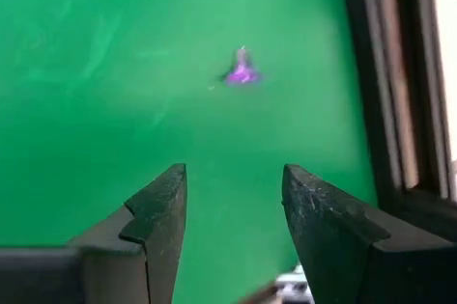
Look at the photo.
Along the gripper's axis, how far is the small purple cone-shaped trinket ahead of the jaws (m)? -> 0.097 meters
hand lined up w/ the small purple cone-shaped trinket to within 0.008 meters? Reply YES or NO. -> NO
